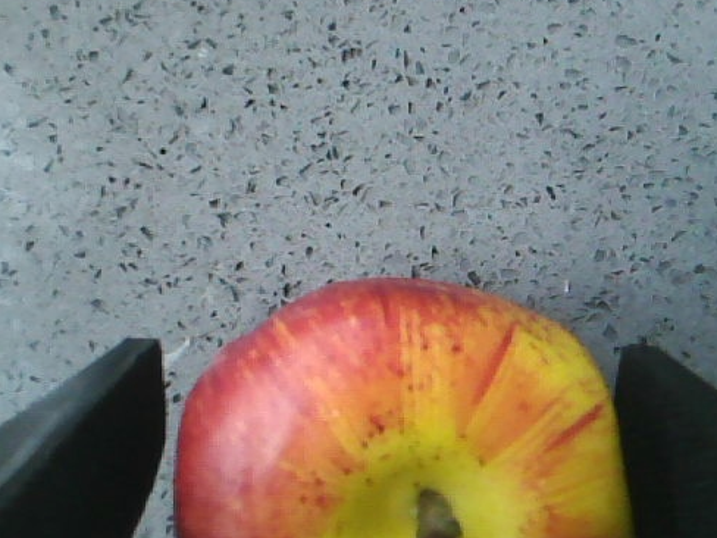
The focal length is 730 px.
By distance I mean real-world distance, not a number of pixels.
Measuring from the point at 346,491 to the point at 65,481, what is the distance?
1.30 inches

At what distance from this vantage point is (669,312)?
6.12 inches

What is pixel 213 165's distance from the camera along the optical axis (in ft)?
0.499

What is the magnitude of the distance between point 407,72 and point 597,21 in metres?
0.044

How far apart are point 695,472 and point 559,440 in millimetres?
20

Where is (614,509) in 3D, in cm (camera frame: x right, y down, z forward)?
(3.2, 3.0, 9.2)

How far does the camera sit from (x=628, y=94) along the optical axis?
0.512ft

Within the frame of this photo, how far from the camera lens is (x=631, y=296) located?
6.10 inches

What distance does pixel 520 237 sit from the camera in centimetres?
15.4

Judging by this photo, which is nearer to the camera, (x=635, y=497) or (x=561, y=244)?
(x=635, y=497)

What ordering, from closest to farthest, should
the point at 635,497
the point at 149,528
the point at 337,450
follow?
the point at 337,450 → the point at 635,497 → the point at 149,528

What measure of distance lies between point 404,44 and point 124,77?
0.059 m

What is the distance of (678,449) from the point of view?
9.9cm

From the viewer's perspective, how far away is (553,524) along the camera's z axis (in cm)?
8.9

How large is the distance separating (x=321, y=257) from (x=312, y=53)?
0.044 meters

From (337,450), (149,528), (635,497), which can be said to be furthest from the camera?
(149,528)

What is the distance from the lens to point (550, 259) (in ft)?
0.506

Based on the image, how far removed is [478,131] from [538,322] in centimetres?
6.6

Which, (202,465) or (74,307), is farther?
(74,307)

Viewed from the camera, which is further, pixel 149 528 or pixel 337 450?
pixel 149 528

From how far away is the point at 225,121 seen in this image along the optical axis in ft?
0.500

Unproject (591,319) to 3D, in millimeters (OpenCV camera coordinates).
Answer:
(50, 11, 155)

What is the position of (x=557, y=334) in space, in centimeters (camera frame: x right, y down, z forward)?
(2.7, 0.9, 9.9)
